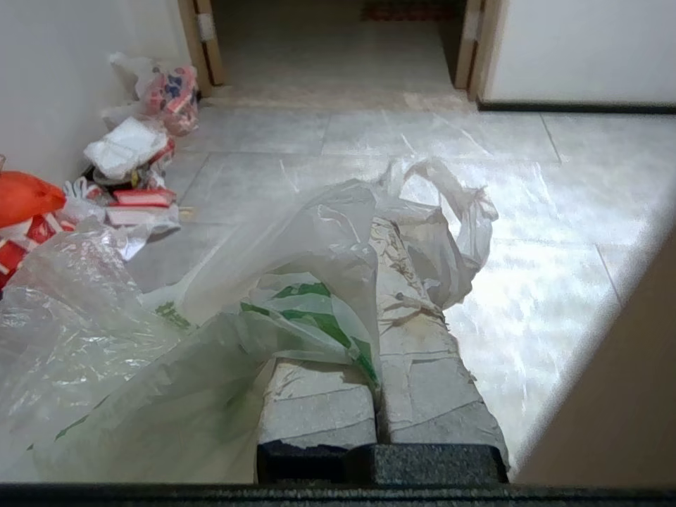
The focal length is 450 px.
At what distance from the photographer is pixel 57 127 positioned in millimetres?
1346

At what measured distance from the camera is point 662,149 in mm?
1579

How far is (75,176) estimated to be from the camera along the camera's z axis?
144.9cm

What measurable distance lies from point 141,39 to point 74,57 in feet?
1.323

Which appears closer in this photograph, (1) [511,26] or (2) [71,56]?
(2) [71,56]

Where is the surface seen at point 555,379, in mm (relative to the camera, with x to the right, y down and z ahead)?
(438, 256, 941)

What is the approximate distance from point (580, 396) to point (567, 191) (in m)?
1.307

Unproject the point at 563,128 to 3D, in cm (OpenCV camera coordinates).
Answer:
(82.2, -45.7, 170.4)

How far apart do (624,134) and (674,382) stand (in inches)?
70.04

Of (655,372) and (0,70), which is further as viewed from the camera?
(0,70)

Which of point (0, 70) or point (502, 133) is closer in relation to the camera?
point (0, 70)

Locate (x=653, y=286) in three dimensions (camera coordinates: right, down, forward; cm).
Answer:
(13.8, 1.5, 20.5)

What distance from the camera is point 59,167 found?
53.96 inches

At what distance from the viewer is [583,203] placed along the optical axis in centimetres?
137.4

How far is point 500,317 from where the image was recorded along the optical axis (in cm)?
106.7

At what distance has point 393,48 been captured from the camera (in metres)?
2.369

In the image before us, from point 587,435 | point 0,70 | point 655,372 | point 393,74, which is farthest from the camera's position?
point 393,74

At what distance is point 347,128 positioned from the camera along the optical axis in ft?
5.740

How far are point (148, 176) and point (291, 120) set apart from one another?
0.639 metres

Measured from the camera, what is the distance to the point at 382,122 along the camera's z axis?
177.0 centimetres

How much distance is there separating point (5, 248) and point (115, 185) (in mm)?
473

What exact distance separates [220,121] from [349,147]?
570mm

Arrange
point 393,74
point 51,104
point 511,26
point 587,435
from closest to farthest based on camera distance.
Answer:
point 587,435
point 51,104
point 511,26
point 393,74
